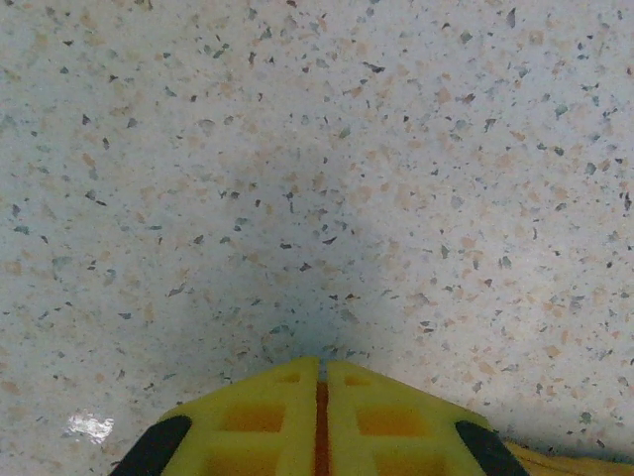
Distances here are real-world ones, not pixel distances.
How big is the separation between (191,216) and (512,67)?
3.40 inches

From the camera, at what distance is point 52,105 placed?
3.41 inches

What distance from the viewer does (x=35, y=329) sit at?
92 mm

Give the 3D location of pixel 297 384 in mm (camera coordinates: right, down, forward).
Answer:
(-4, 29, 75)

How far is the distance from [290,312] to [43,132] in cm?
7.1

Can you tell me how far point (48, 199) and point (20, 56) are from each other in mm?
32

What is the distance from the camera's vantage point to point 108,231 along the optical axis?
0.091 meters

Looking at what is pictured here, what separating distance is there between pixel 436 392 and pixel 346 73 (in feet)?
0.277

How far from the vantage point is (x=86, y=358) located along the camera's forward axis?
9.4 cm

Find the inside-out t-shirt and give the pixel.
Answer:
(322, 436)

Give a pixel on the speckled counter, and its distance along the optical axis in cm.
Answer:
(298, 149), 9.2 cm

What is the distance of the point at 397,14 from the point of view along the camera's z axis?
9.0 centimetres

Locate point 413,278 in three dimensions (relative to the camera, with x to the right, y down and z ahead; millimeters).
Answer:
(25, 10, 98)

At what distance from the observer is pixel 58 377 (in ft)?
0.308

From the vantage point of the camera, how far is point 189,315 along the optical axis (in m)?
0.095

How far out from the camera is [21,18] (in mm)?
84
